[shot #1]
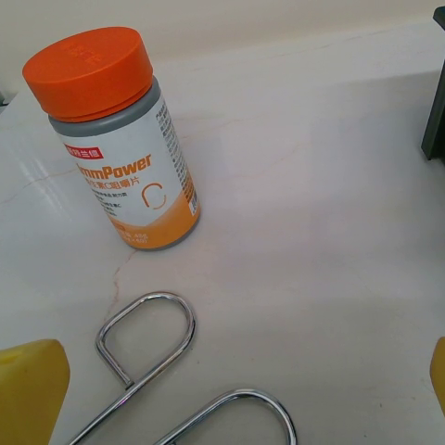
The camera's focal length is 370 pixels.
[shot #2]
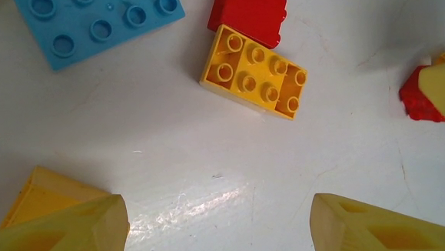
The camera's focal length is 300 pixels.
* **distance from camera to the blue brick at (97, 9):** 0.13 m
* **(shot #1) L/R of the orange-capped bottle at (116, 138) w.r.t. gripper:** Left
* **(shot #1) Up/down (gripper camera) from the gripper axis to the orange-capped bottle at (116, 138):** Up
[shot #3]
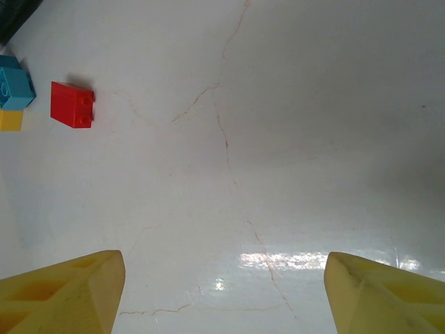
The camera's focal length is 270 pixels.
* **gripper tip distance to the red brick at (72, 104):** 0.19 m
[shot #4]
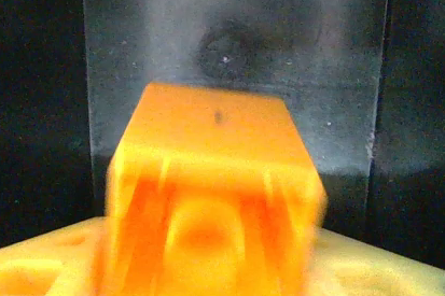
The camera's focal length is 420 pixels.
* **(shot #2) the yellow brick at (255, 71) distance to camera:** 0.16 m
